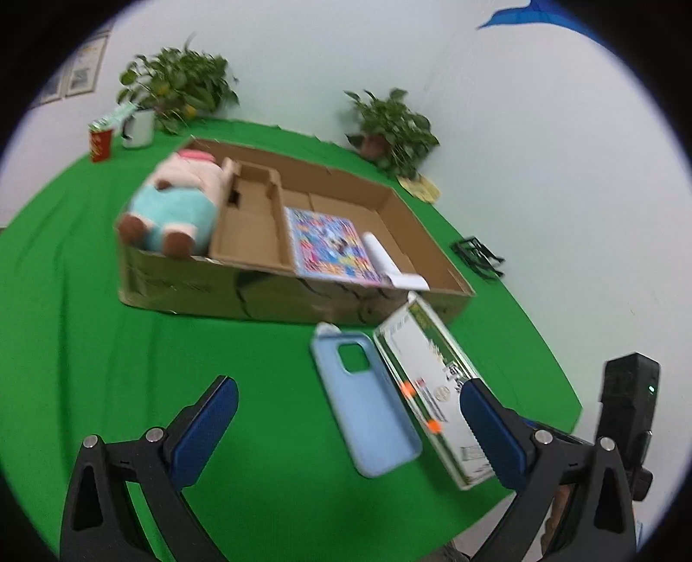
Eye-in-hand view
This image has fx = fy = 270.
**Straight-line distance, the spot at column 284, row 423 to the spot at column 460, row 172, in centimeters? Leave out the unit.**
97.0

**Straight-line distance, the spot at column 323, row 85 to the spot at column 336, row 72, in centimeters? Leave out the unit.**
8.8

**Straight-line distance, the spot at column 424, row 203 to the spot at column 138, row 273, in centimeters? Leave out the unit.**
95.5

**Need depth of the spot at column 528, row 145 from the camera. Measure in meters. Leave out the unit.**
0.569

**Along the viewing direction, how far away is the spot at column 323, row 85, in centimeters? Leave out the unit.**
88.3

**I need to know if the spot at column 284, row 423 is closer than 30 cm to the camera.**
yes

